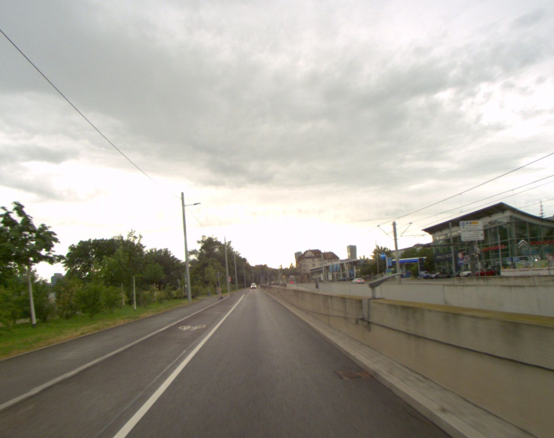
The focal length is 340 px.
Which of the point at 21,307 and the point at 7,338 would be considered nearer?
the point at 7,338

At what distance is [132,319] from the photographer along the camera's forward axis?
16.2 metres

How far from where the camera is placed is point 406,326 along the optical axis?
4991 millimetres

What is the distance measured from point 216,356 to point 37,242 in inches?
408

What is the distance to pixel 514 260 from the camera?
5659 centimetres

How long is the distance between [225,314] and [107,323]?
6035mm

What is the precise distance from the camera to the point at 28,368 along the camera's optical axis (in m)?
6.52

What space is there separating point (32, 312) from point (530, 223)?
234ft

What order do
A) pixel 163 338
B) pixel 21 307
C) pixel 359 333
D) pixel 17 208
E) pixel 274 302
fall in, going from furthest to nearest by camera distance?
pixel 274 302 → pixel 21 307 → pixel 17 208 → pixel 163 338 → pixel 359 333

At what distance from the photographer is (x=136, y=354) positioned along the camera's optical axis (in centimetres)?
788

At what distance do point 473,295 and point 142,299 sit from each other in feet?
72.1

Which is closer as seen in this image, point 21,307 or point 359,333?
point 359,333

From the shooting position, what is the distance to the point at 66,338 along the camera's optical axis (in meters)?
10.4

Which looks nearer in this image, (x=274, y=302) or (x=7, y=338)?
(x=7, y=338)

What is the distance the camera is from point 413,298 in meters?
25.3

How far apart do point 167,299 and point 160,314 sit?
17.5 meters

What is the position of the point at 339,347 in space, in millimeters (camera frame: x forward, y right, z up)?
(7490, 1440, -2958)

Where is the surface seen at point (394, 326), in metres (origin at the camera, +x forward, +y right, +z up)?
(5.42, 1.89, -1.76)

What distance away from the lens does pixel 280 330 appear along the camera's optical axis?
11.3 m

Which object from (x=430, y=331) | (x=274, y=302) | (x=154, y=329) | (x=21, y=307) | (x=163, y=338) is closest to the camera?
(x=430, y=331)

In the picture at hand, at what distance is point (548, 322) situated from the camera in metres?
13.8

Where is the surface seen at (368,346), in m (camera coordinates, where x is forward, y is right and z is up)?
(6.71, 1.86, -2.61)

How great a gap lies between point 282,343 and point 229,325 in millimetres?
4874
